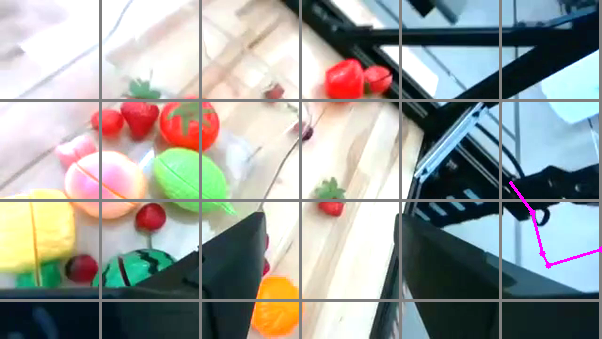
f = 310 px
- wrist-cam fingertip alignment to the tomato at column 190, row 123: 113 mm to the left, then 3 mm up
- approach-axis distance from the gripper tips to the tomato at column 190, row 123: 176 mm
